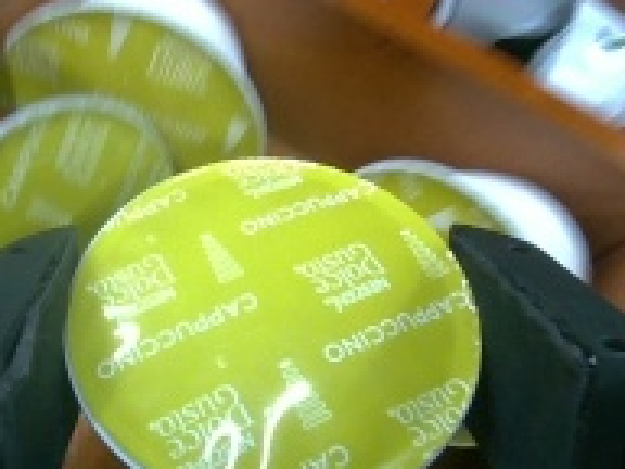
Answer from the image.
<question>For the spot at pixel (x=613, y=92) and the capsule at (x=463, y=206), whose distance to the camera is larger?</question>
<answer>the spot at pixel (x=613, y=92)</answer>
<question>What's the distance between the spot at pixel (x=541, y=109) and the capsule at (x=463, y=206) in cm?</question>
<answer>2.5 cm</answer>
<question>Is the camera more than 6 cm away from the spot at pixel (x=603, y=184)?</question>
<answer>yes</answer>
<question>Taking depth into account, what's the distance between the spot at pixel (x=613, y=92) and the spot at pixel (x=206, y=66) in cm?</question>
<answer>8.9 cm</answer>
